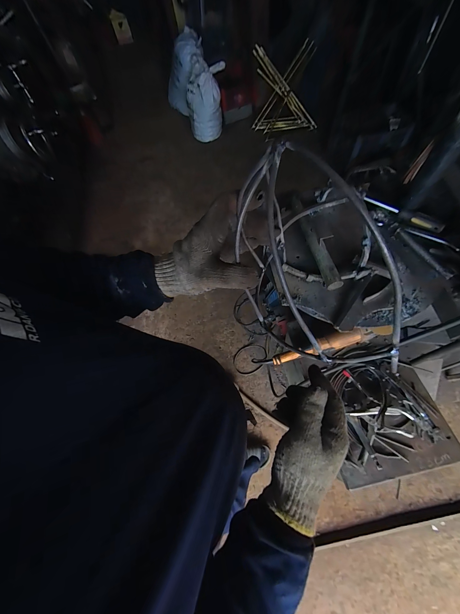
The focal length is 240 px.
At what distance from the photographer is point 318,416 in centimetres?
25.9

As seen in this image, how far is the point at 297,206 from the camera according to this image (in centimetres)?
59.7

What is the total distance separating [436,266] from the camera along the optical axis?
1.787 feet

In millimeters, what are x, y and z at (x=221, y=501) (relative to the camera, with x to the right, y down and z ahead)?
(-9, 196, 239)

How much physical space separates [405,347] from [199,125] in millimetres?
2453

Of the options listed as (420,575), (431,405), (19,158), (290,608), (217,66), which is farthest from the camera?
(217,66)

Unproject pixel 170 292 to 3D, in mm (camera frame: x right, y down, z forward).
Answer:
(-76, -19, 305)

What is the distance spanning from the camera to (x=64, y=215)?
4.694ft

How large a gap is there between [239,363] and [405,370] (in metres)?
0.769

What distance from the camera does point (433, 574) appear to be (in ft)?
2.994

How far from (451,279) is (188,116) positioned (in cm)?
260.4

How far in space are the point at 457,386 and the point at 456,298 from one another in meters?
0.963

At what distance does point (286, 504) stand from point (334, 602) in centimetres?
117.8

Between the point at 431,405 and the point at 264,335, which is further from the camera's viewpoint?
the point at 264,335

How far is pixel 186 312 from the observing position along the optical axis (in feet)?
4.889

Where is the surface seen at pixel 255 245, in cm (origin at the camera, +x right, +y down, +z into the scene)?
(3.8, -9.1, 35.2)

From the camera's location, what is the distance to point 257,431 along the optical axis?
3.788ft

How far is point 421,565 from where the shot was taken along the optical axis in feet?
3.029

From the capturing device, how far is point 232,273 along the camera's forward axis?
0.813 ft

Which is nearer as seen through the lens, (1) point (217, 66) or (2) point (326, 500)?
(2) point (326, 500)

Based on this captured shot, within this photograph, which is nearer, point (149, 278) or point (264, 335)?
point (149, 278)

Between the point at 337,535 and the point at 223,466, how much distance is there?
111.2cm

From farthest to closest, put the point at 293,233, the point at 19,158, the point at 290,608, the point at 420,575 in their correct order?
1. the point at 19,158
2. the point at 420,575
3. the point at 293,233
4. the point at 290,608
